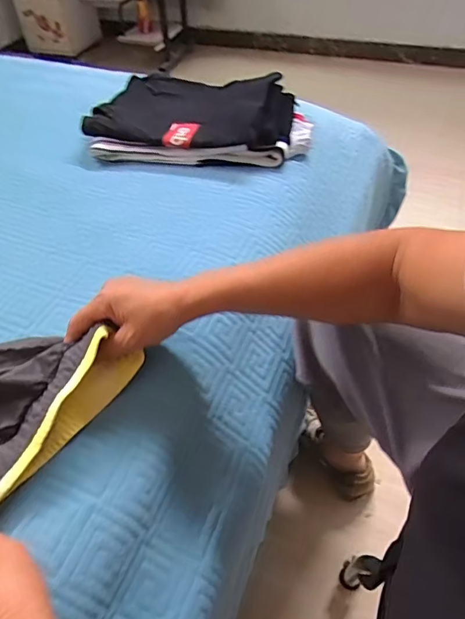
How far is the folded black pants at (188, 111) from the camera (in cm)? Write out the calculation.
Opposite edges: (83, 117), (293, 115)
Real span: about 37.7 cm
Apparent span = sqrt((293 - 83)^2 + (117 - 115)^2) = 210 px
Focal length: about 440 px
Distance from the camera = focal length * real span / apparent span = 440 * 37.7 / 210 = 79.0 cm
